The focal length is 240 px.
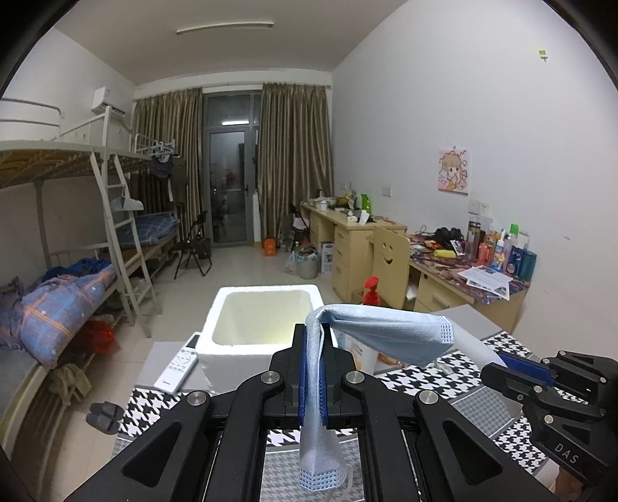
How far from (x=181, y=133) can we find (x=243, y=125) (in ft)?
3.383

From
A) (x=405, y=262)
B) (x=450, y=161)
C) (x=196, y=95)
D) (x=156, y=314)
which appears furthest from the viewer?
(x=196, y=95)

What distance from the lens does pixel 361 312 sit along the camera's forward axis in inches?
4.23

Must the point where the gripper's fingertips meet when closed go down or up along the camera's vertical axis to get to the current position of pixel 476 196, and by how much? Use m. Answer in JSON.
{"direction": "up", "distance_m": 0.489}

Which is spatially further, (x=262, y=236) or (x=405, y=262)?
(x=262, y=236)

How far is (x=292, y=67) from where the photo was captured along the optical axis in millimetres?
2864

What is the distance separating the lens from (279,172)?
349.1cm

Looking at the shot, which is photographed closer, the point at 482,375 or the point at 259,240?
the point at 482,375

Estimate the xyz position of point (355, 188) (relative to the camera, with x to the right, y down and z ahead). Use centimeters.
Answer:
(58.4, -104.6, 295.0)

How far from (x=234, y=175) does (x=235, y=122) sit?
0.913m

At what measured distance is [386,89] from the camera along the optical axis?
73.23 inches

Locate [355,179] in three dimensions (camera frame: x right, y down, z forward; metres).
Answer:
(0.586, -1.171, 2.930)

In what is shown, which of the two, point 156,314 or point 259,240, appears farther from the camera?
point 259,240

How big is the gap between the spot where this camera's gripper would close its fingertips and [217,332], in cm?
22.5

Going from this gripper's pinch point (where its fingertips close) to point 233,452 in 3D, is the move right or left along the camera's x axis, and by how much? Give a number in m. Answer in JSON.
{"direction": "left", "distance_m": 0.019}

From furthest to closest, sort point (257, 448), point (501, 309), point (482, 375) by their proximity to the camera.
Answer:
point (501, 309)
point (482, 375)
point (257, 448)

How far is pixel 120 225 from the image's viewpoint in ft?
4.378

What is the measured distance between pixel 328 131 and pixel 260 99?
127.2 centimetres

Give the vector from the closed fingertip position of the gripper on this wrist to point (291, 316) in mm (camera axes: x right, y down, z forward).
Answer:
(-34, 51, 292)

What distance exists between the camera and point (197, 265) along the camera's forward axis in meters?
3.031

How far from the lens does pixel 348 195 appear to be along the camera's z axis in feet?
9.453

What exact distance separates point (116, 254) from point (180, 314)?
84.5cm

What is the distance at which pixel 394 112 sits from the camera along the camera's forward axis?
1.830 meters

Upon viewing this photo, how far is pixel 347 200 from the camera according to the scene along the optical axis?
9.374ft

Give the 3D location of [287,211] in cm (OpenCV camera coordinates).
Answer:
(-35.8, -89.7, 364.5)

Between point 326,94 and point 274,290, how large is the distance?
4110mm

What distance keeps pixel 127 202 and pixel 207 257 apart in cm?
173.9
